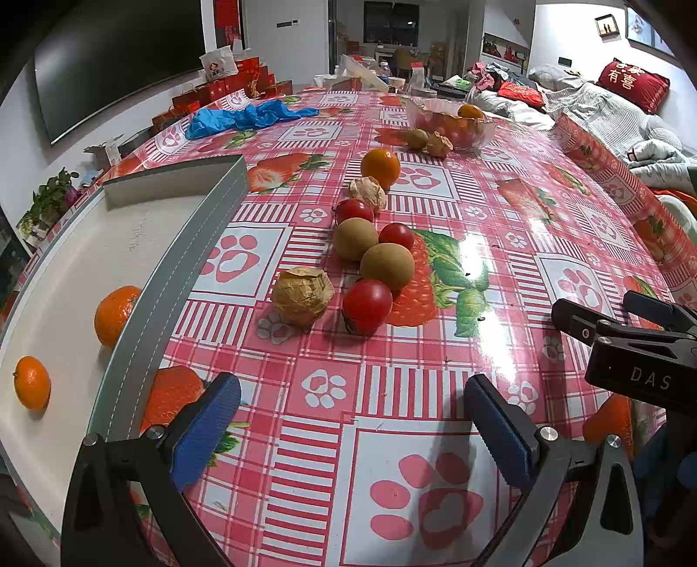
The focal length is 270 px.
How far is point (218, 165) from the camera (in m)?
0.195
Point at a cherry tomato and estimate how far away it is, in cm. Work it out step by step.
Location: (366, 305)
Endpoints: (367, 279), (367, 334)
Span in pixels = 334 - 279 = 55 px
Real span: about 2.6 cm
Depth = focal length * real span / span in pixels = 270 * 2.6 / 55 = 12.8 cm
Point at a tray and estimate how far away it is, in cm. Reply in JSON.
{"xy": [148, 231], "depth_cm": 18.1}
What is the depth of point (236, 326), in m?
0.133
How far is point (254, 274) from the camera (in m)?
0.154
